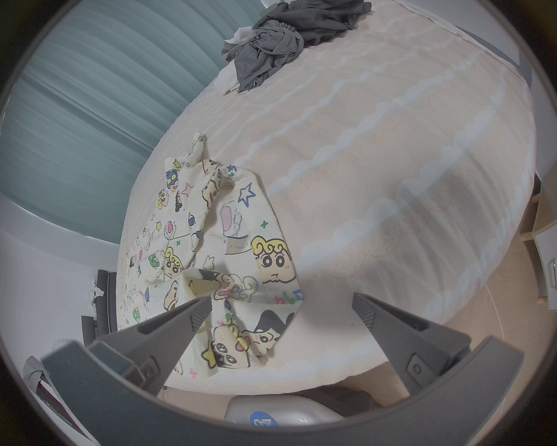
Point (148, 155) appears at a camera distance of 112cm.
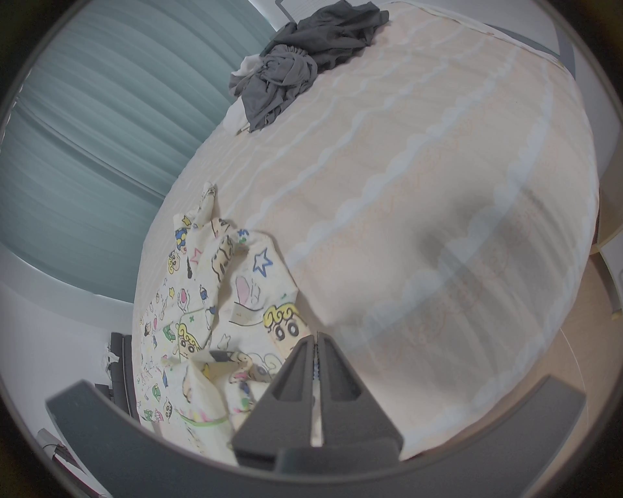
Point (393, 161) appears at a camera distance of 12cm.
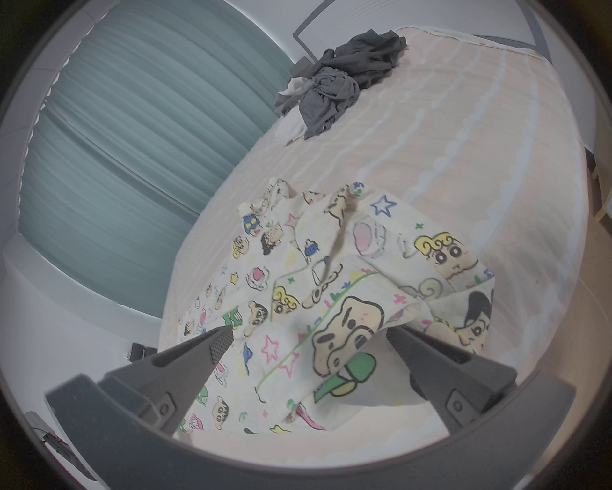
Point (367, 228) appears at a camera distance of 16cm.
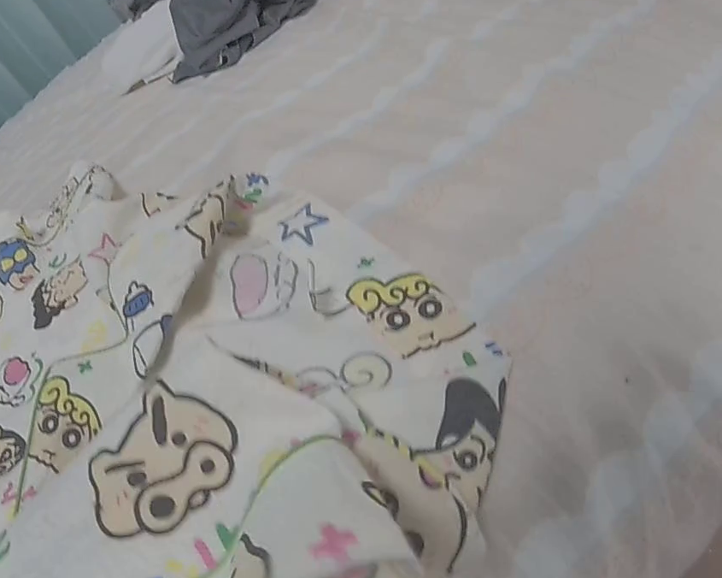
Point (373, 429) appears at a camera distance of 14cm.
